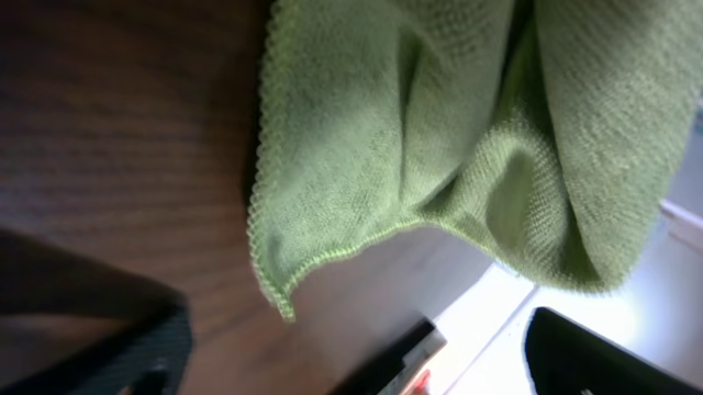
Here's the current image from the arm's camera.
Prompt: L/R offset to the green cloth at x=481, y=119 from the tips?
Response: The sideways correction needed to align the end effector with the green cloth at x=481, y=119 is 0.040 meters right.

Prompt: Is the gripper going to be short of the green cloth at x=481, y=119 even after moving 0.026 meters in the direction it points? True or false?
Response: true

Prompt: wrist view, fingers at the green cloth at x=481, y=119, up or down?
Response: Seen from the hand camera, aiming at the green cloth at x=481, y=119 calls for a shift up.

